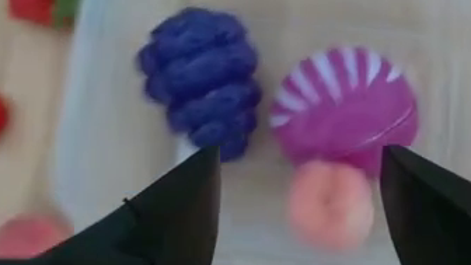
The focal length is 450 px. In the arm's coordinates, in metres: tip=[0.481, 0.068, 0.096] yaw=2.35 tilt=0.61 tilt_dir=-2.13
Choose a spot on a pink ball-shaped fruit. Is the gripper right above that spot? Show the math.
Pink ball-shaped fruit: at (330, 201)
Going straight down, the gripper lands at: (308, 172)
Offset right in the picture ≈ 0.007 m
Offset up in the picture ≈ -0.010 m
Picture right, in the arm's axes = (cos(yaw), sin(yaw)) = (cos(2.35), sin(2.35)) = (-0.703, 0.711)
Picture up, in the arm's axes = (-sin(yaw), cos(yaw)) = (-0.711, -0.703)
Move = offset right · picture right + offset up · picture up = 0.007 · (-0.703, 0.711) + (-0.010) · (-0.711, -0.703) = (0.002, 0.012) m
Goal = tip + move = (0.481, 0.068) + (0.002, 0.012) = (0.483, 0.080) m
Length of the move = √(0.002² + 0.012²) = 0.012 m
Lined up (within 0.02 m)? 0.012 < 0.02, so yes
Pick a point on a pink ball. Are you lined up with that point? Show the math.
Pink ball: at (345, 111)
Going straight down, the gripper lands at: (308, 172)
Offset right in the picture ≈ 0.013 m
Offset up in the picture ≈ 0.021 m
Picture right, in the arm's axes = (cos(yaw), sin(yaw)) = (cos(2.35), sin(2.35)) = (-0.703, 0.711)
Picture up, in the arm's axes = (-sin(yaw), cos(yaw)) = (-0.711, -0.703)
Move = offset right · picture right + offset up · picture up = 0.013 · (-0.703, 0.711) + 0.021 · (-0.711, -0.703) = (-0.024, -0.006) m
Goal = tip + move = (0.481, 0.068) + (-0.024, -0.006) = (0.457, 0.062) m
Length of the move = √((-0.024)² + (-0.006)²) = 0.025 m
Lined up (within 0.02 m)? 0.025 ≥ 0.02, so no
